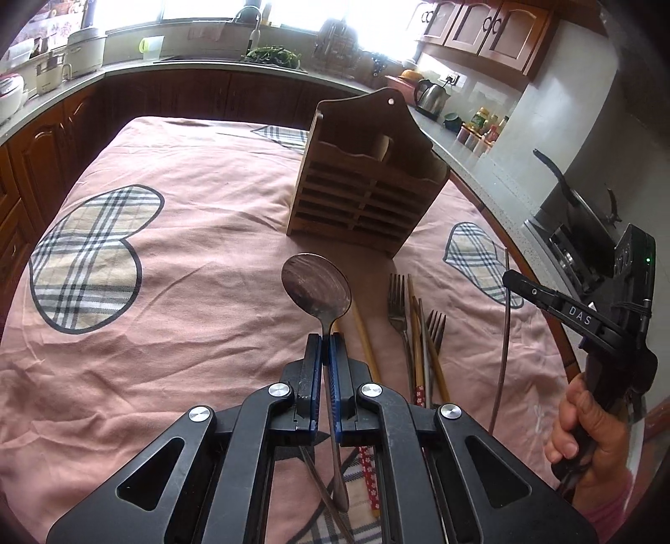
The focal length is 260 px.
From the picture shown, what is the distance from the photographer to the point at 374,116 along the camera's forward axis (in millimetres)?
239

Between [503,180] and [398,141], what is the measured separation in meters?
0.811

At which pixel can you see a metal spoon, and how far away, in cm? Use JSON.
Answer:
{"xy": [317, 283], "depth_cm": 13.5}

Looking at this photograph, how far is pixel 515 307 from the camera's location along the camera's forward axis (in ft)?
1.110

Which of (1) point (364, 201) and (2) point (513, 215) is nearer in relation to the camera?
(1) point (364, 201)

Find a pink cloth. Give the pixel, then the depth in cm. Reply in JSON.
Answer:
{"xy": [189, 293], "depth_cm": 20.1}

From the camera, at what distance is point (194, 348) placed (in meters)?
0.173

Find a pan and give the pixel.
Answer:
(561,180)

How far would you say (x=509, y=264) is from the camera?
16.84 inches

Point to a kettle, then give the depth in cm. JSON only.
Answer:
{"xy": [431, 96], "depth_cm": 111.6}

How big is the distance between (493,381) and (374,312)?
172 millimetres

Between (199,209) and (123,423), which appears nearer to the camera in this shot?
(123,423)

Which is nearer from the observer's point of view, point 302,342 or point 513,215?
point 302,342

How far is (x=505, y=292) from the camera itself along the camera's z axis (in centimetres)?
35.4

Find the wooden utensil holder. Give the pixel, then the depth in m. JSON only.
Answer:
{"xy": [364, 184], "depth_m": 0.244}

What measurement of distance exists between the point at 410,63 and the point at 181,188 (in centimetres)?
201.3

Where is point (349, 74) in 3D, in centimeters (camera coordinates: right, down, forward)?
(16.7, -125.7, 126.4)

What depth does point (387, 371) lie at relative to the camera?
21.6cm

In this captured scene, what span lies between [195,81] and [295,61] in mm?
554

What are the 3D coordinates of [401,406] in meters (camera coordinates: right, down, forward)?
(0.023, 0.039, 0.066)

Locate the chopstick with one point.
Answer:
(505, 335)

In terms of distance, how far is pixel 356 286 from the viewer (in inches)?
10.67

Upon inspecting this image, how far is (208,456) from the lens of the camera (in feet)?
0.171
